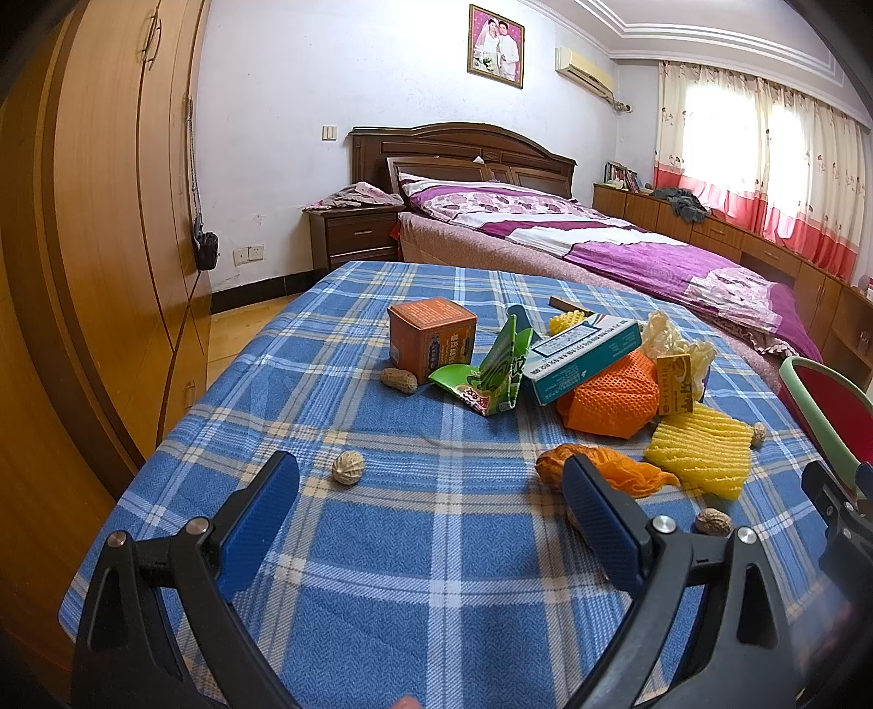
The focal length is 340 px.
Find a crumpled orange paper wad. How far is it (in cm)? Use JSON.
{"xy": [627, 469], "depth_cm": 14.5}
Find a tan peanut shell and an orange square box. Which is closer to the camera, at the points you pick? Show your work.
Tan peanut shell: pixel (347, 467), depth ≈ 15.9 cm
Orange square box: pixel (432, 341), depth ≈ 22.3 cm
Depths: 15.9 < 22.3
Closer to the camera: tan peanut shell
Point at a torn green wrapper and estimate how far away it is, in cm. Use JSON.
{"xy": [490, 376], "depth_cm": 22.8}
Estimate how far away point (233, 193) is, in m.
1.42
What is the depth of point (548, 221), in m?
1.58
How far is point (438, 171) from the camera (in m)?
1.91
